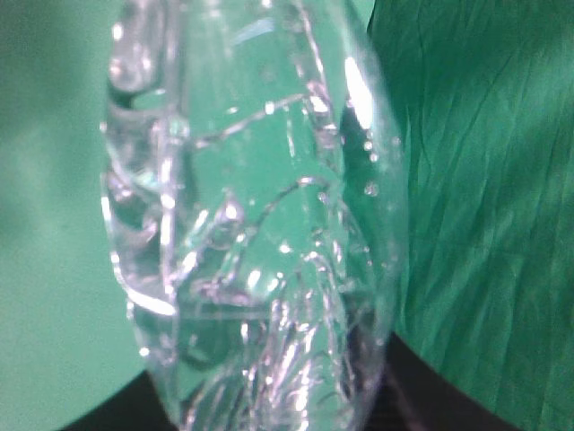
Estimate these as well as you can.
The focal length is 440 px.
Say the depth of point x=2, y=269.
0.162 metres
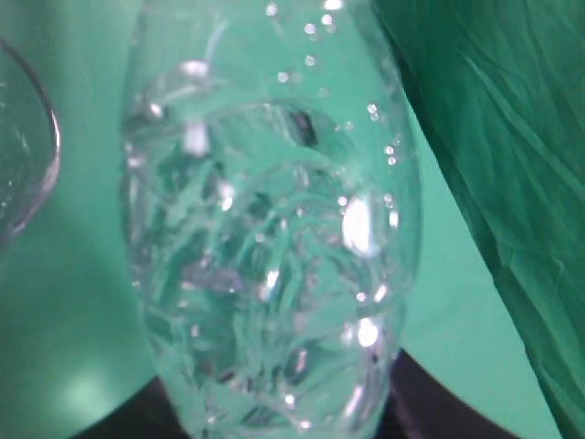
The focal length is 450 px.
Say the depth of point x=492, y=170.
0.398 metres
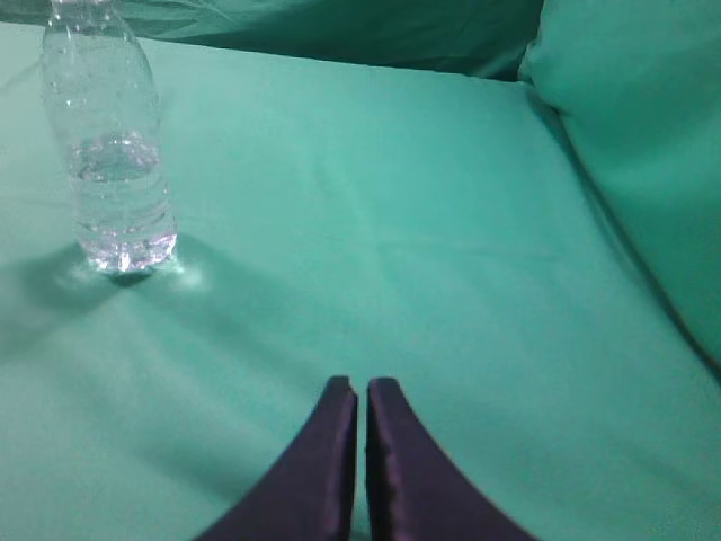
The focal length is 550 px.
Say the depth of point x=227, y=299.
0.340 metres
